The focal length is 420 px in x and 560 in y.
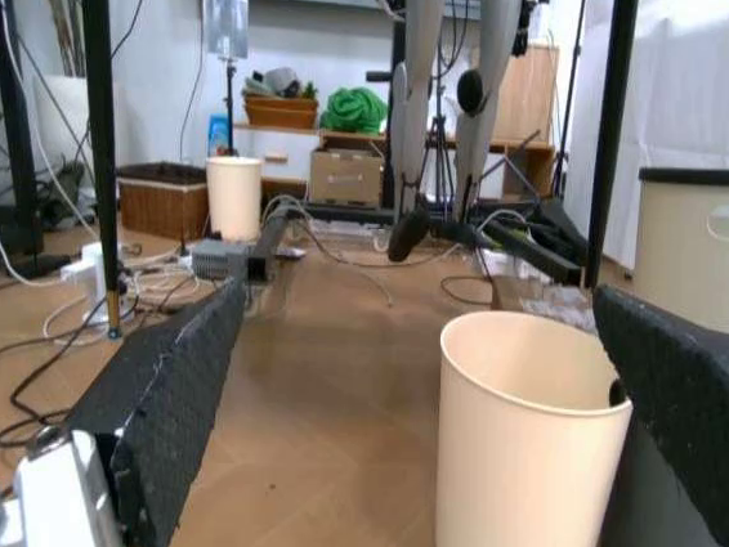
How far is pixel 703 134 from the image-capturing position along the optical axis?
1362 millimetres

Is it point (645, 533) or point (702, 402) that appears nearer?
point (702, 402)

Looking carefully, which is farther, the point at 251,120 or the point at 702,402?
the point at 251,120

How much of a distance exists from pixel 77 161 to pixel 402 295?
5.599ft

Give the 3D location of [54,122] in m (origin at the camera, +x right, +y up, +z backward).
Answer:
(-1.501, 0.547, -2.060)

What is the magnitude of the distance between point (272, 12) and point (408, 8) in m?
1.633

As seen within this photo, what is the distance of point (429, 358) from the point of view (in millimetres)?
1088

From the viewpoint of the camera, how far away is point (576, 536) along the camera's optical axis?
17.18 inches

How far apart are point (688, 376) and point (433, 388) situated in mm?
900

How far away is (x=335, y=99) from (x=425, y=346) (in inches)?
57.00

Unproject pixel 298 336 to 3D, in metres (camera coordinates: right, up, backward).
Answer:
(-0.181, -0.130, -1.153)

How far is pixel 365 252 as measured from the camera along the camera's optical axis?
1.917 m

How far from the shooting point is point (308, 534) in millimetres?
600

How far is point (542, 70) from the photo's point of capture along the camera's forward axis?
227.8 centimetres

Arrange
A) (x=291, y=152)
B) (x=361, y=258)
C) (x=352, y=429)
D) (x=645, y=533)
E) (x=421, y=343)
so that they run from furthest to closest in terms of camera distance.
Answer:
(x=291, y=152) → (x=361, y=258) → (x=421, y=343) → (x=352, y=429) → (x=645, y=533)

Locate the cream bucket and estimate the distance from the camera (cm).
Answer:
(532, 429), 40.8 cm

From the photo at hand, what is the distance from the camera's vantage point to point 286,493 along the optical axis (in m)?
0.667

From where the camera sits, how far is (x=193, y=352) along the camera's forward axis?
93mm
